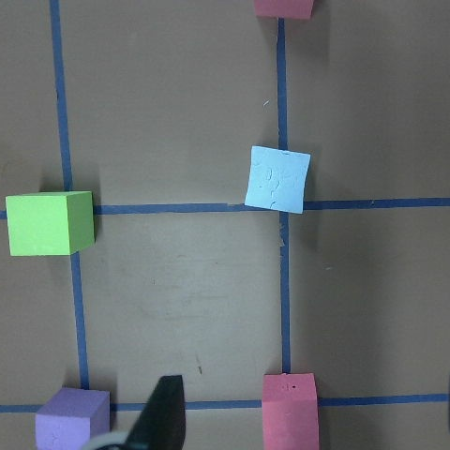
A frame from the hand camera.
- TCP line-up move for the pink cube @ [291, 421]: left 3 mm / down 186 mm
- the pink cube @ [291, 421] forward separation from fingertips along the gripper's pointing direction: 289 mm
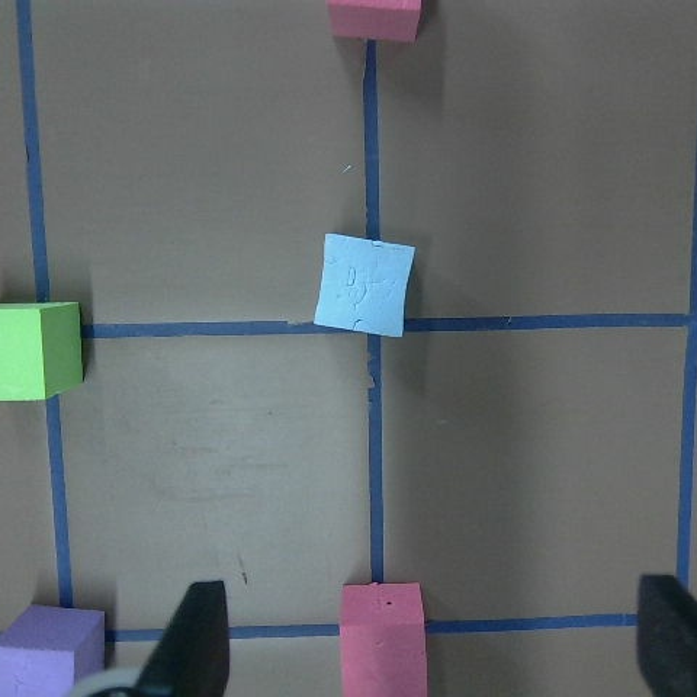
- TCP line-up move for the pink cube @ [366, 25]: left 21 mm / up 240 mm
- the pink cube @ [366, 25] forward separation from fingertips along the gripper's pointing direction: 317 mm
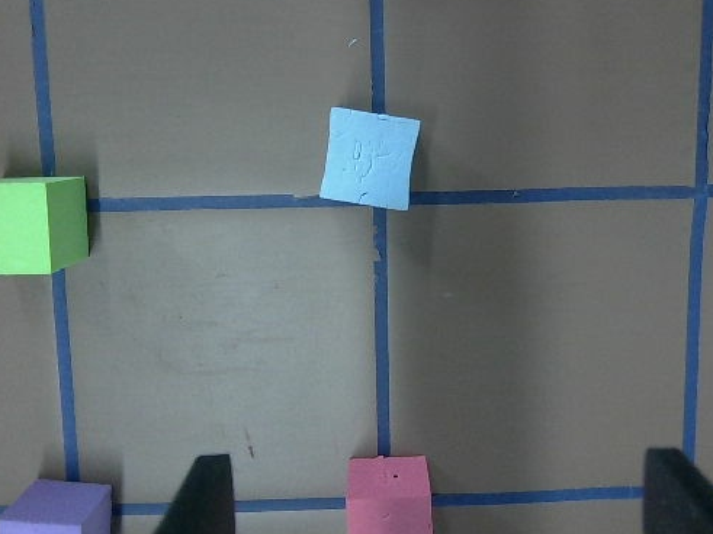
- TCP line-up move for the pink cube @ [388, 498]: left 10 mm / down 168 mm
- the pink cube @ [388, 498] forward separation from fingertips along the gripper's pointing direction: 293 mm
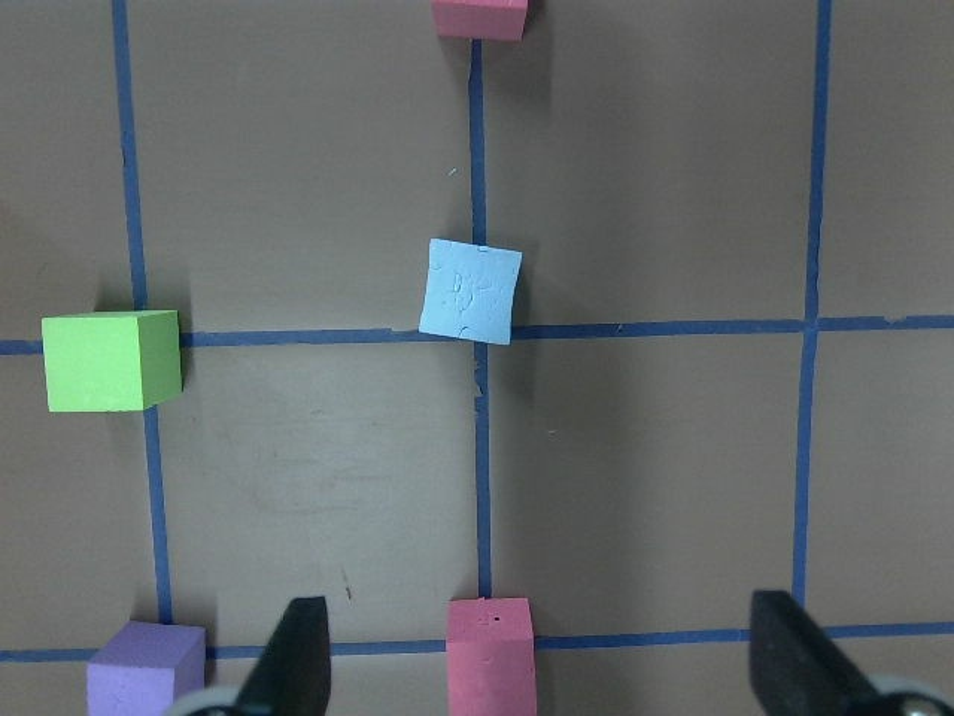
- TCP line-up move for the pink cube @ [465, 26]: left 25 mm / up 241 mm
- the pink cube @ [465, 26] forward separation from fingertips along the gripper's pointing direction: 320 mm
